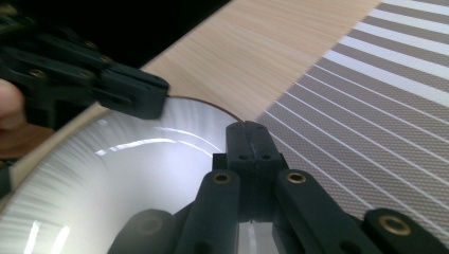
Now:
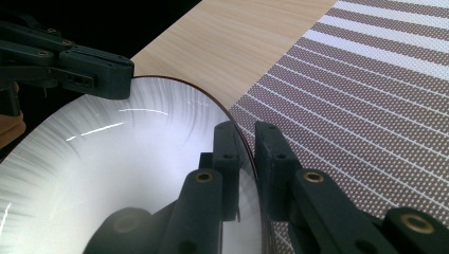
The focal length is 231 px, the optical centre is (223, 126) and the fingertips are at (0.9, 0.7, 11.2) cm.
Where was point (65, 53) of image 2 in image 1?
[105, 73]
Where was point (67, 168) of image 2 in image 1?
[94, 179]
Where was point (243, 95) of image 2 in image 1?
[261, 112]
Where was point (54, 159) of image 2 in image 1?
[83, 170]
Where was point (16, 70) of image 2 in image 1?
[59, 90]
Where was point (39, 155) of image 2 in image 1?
[70, 165]
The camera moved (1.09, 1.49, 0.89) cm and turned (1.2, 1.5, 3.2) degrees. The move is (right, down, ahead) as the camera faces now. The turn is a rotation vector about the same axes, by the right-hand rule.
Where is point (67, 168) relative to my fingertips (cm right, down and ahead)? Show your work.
Match in image 1: (94, 179)
Lens distortion: small, but the shift is too small to rely on once the turn is undone
Estimated depth ~ 17.1 cm
Right of the camera ~ -11.7 cm
Down from the camera ~ 3.2 cm
Offset = (right, down, depth) - fingertips = (-11.7, 3.2, 17.1) - (0.9, 0.7, 11.2) = (-12.6, 2.5, 5.9) cm
Between the fingers? no
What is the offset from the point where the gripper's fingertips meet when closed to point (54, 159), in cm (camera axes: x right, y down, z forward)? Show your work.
Match in image 1: (83, 170)
Lens distortion: small, but the shift is too small to rely on once the turn is undone
Estimated depth ~ 16.9 cm
Right of the camera ~ -12.6 cm
Down from the camera ~ 2.5 cm
Offset = (right, down, depth) - fingertips = (-12.6, 2.5, 16.9) - (0.9, 0.7, 11.2) = (-13.5, 1.8, 5.7) cm
Between the fingers? no
